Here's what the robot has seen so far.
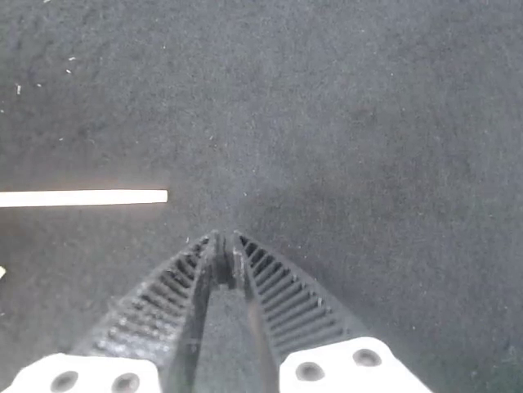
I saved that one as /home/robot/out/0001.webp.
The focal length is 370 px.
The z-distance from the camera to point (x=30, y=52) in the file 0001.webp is six inches.
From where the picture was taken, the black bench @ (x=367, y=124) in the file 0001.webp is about six inches away.
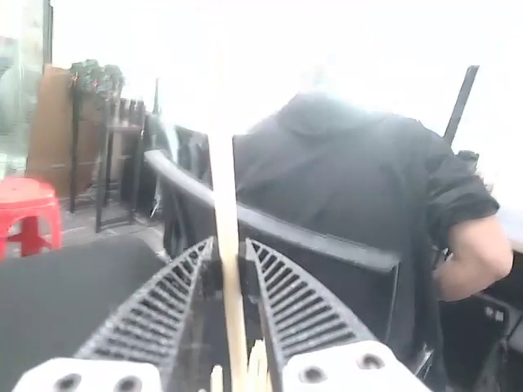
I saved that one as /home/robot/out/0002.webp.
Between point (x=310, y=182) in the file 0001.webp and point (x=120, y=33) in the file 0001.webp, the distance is four inches.
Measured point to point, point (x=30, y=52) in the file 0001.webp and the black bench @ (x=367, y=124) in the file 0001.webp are six inches apart.
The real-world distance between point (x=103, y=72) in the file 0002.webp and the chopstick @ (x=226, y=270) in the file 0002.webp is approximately eighty-nine inches.
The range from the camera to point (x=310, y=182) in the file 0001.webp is six inches.
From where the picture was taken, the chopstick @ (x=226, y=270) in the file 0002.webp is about five inches away.
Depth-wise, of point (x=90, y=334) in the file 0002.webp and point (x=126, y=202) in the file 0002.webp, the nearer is point (x=90, y=334) in the file 0002.webp.
